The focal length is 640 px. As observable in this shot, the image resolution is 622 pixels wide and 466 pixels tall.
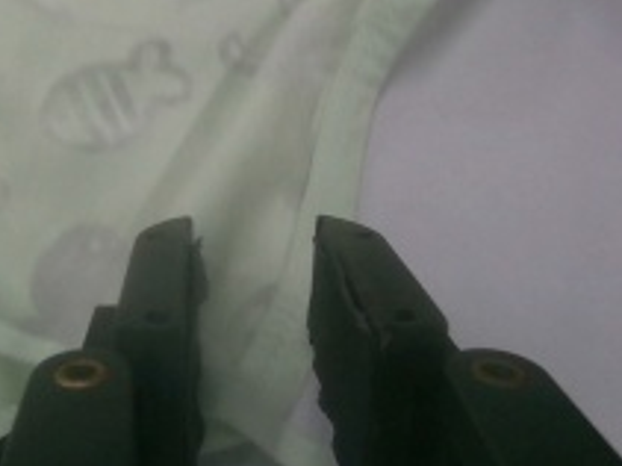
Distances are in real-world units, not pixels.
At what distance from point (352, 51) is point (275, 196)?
0.046 metres

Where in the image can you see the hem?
(260, 396)

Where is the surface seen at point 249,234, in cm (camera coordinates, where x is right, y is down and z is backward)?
(-1.1, 0.0, -10.8)

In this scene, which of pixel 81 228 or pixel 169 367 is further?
pixel 81 228

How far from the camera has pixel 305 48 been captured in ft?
0.461

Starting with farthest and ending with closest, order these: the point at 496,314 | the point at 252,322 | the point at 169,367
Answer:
the point at 496,314 > the point at 252,322 > the point at 169,367

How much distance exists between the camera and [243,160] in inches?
4.51

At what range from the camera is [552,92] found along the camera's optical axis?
16.7cm

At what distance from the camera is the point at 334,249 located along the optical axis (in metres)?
0.091

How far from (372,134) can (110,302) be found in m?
0.069

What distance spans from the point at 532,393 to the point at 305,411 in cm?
3.5

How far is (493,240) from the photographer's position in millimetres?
143

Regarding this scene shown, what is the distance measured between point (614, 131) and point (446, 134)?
4.2cm

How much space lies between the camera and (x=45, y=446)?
5.6 centimetres

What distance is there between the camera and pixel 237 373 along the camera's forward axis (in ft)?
0.309

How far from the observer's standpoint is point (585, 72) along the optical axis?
17.3cm

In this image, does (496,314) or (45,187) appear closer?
(45,187)

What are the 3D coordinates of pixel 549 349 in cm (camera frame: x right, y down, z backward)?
(4.5, 2.3, -13.4)
